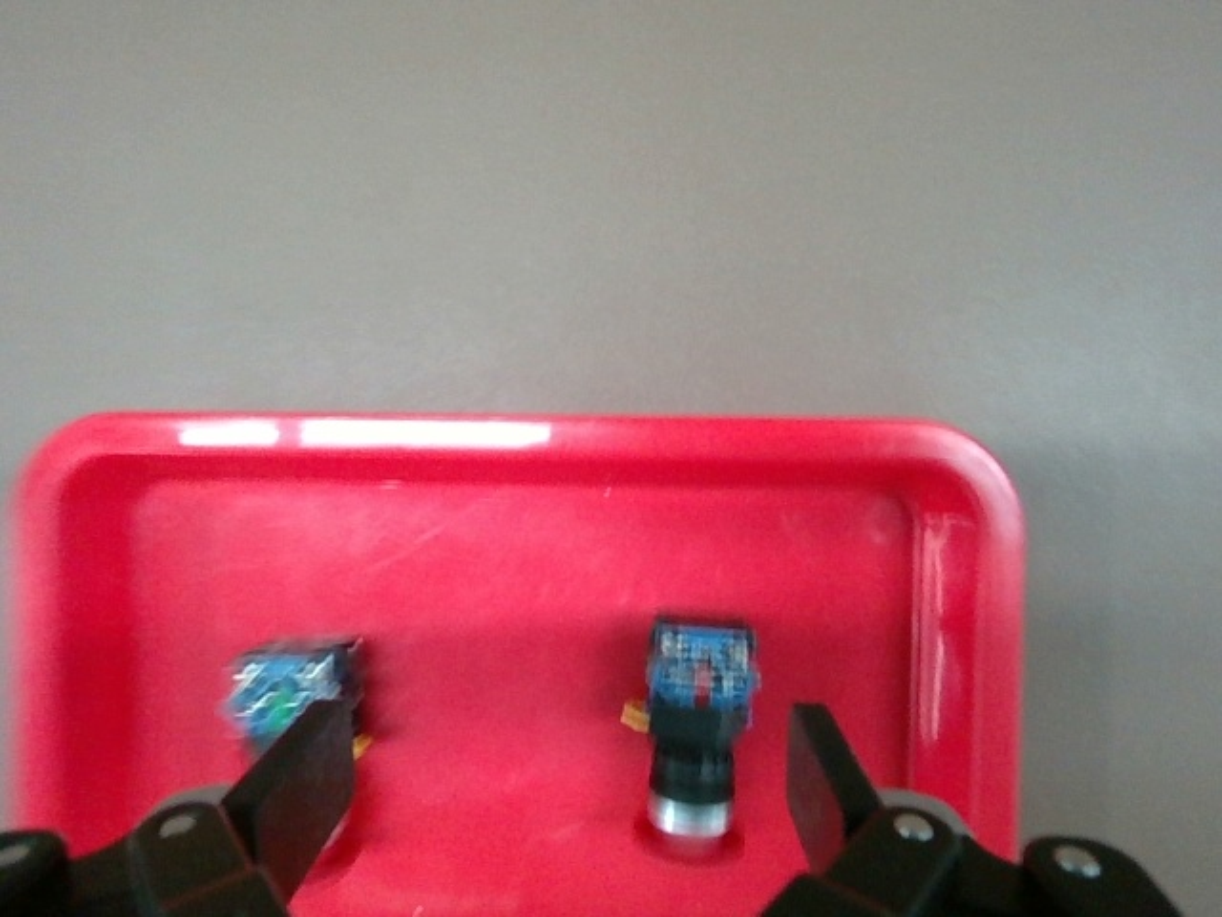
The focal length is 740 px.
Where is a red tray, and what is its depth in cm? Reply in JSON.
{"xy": [503, 554], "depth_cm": 27.2}
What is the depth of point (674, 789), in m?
0.241
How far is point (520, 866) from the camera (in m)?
0.274
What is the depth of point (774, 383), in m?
0.269
